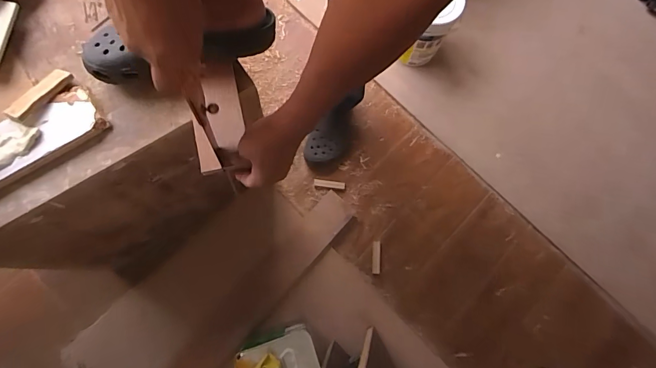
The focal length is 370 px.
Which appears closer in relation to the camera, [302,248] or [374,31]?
[374,31]

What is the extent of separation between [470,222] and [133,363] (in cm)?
96.0

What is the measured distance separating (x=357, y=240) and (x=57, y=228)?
0.683 meters

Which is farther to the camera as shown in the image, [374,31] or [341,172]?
[341,172]

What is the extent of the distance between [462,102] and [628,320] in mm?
767

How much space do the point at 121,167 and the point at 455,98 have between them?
0.977m

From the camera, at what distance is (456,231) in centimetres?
107.0

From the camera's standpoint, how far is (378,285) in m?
1.001

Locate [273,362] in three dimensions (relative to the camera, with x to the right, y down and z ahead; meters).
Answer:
(-0.106, 0.349, 0.719)

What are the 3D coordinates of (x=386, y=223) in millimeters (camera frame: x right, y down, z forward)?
(168, 112, 1050)

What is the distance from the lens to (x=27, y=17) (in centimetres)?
58.1

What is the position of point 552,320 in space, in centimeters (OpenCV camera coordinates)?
(63.4, 38.7, 103.8)

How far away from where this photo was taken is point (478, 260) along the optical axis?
3.450 feet

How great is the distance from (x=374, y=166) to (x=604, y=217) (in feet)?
2.240

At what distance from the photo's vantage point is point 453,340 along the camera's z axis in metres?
0.959

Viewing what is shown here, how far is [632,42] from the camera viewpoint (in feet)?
4.143

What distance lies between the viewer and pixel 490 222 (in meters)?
1.072

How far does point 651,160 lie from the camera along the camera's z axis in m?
1.225

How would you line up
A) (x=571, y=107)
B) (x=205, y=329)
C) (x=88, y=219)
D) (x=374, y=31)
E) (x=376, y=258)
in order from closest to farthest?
(x=374, y=31) → (x=88, y=219) → (x=205, y=329) → (x=376, y=258) → (x=571, y=107)

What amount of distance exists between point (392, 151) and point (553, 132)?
508 mm

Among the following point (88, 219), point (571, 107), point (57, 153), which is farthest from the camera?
point (571, 107)

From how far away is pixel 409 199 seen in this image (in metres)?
1.079

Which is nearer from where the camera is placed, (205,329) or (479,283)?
(205,329)
